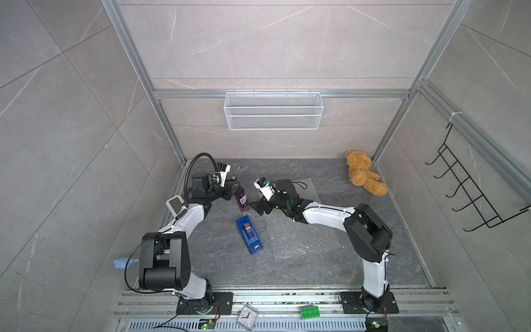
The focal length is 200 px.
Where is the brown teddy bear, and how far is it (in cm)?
(361, 175), 94.9 cm
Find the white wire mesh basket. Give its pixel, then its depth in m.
(301, 116), 1.006 m
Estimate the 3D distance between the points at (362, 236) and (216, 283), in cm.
60.1
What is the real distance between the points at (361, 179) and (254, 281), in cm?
65.4
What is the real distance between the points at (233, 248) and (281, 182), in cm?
38.4
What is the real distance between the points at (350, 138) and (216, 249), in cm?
92.1
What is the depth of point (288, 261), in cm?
84.9
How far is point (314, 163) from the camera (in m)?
1.217
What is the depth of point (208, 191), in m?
0.738
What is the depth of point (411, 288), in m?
0.807
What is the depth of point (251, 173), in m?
1.180
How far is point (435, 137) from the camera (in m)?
0.852
